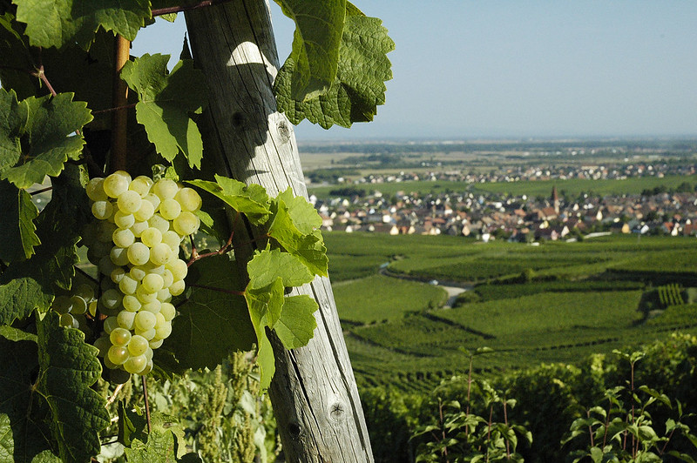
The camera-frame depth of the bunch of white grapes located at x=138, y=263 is 60 centimeters.
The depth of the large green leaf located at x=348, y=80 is 67 centimeters.
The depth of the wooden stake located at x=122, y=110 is 65 centimeters.
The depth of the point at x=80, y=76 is 67 centimeters.
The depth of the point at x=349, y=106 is 68 centimeters.
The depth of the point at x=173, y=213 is 62 centimeters.
